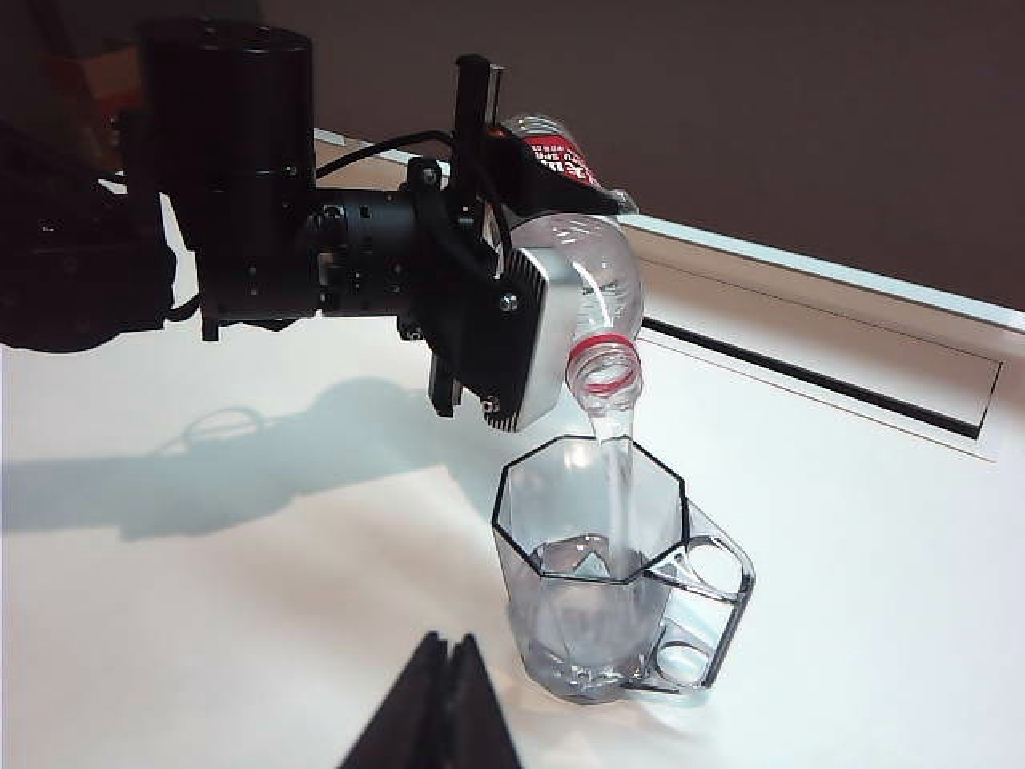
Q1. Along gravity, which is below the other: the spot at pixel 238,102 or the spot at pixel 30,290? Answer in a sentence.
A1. The one that's lower is the spot at pixel 30,290.

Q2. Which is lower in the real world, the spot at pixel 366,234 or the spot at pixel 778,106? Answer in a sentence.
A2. Of the spot at pixel 366,234 and the spot at pixel 778,106, the spot at pixel 778,106 is lower.

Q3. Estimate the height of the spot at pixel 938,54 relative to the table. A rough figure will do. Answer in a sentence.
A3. The spot at pixel 938,54 is 19 centimetres above the table.

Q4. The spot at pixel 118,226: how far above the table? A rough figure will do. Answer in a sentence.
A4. The spot at pixel 118,226 is 20 centimetres above the table.

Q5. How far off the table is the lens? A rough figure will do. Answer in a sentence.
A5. The lens's height over the table is 33 centimetres.

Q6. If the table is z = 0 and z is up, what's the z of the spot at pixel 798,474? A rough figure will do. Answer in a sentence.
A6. The spot at pixel 798,474 is 0 centimetres above the table.

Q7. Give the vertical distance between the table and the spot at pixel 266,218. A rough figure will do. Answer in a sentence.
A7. Relative to the table, the height of the spot at pixel 266,218 is 20 centimetres.

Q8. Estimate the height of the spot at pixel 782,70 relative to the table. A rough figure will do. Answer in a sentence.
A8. Measured up from the table, the spot at pixel 782,70 is at 17 centimetres.

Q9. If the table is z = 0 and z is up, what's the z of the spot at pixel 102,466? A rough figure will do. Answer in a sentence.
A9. Measured up from the table, the spot at pixel 102,466 is at 0 centimetres.

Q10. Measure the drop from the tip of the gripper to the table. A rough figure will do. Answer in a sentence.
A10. To bring its tips level with the table, the hand must descend 24 centimetres.

